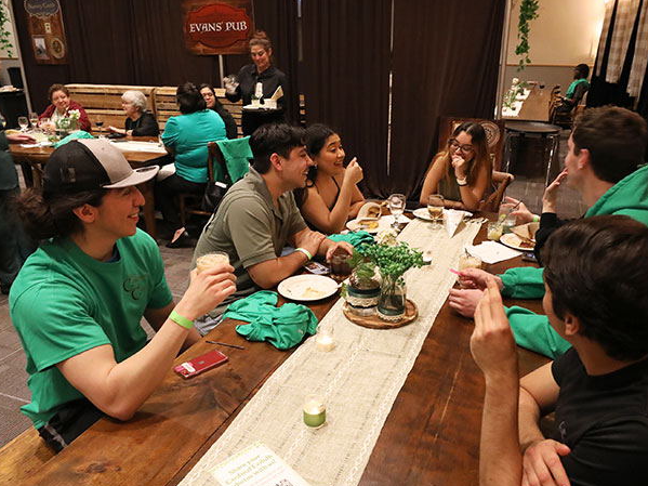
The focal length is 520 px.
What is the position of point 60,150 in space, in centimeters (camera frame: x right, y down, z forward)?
(-75, -26, 152)

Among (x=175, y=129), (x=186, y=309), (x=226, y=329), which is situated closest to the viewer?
(x=186, y=309)

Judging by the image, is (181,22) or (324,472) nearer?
(324,472)

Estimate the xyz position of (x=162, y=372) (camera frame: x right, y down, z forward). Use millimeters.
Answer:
(-408, 330, 1337)

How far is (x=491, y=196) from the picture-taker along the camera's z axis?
3.69 meters

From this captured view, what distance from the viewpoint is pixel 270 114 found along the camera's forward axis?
564cm

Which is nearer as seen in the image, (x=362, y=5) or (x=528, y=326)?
(x=528, y=326)

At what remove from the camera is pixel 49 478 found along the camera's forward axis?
1.12 metres

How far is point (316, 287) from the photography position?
6.58 feet

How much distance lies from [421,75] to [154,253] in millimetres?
4527

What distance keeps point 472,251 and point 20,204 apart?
5.84 feet

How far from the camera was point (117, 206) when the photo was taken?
60.5 inches

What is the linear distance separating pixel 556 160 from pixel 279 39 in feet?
14.7

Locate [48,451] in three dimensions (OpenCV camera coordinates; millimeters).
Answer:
(-802, 609, 1544)

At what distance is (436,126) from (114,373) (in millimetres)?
5033

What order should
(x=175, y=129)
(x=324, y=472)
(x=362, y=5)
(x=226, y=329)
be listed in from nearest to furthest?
(x=324, y=472) → (x=226, y=329) → (x=175, y=129) → (x=362, y=5)

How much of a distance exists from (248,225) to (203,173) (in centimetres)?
290

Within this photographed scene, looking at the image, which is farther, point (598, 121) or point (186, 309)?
point (598, 121)

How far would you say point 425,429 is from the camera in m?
1.27

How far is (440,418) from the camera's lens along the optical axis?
4.28ft

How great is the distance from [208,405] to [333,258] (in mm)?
939

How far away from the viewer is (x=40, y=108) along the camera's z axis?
8.05 meters

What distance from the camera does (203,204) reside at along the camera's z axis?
4710 millimetres
